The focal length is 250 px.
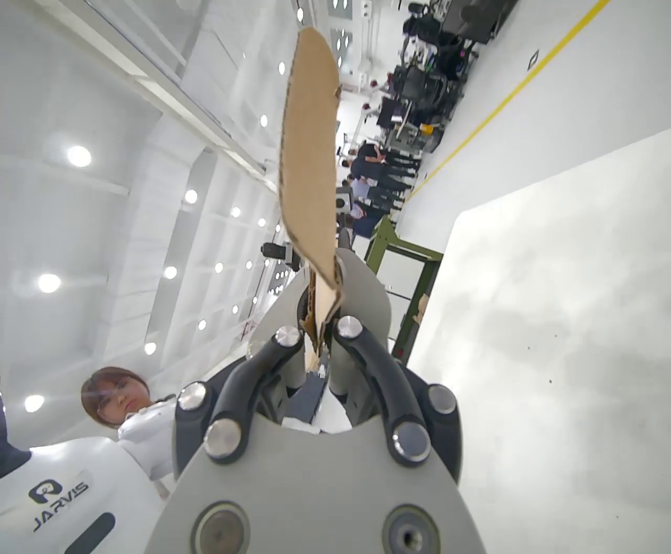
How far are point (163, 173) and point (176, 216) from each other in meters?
0.717

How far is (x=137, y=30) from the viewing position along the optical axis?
253.0 centimetres

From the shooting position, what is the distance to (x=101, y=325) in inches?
140.07

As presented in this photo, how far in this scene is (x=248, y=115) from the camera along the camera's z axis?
4.441 meters

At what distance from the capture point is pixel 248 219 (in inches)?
229.81

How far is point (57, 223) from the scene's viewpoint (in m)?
2.774

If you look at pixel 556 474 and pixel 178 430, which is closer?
pixel 178 430

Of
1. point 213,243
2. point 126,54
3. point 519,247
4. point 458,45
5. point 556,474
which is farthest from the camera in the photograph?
point 213,243

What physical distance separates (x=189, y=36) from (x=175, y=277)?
12.038 feet

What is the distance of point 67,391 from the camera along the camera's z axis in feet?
10.377

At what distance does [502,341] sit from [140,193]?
176.04 inches

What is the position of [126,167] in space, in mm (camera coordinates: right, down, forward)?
(-2798, -1353, 3305)

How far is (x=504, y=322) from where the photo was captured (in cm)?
35.6

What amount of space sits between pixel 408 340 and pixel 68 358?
14.879 feet

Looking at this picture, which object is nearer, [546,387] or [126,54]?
[546,387]

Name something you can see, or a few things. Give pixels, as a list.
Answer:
- carton (309, 173)

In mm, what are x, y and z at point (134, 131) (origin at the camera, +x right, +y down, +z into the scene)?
(-2656, -1828, 3252)

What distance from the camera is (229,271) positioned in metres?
5.708
